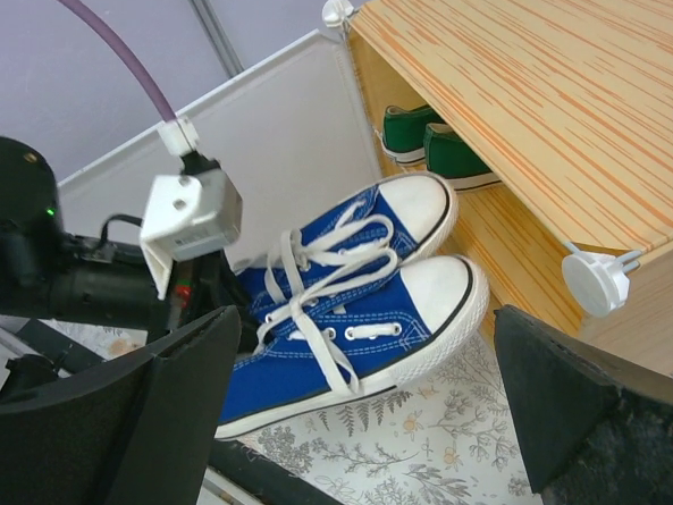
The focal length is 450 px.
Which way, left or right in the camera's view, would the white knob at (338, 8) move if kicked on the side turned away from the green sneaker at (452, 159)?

right

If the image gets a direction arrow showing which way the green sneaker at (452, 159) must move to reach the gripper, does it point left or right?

left

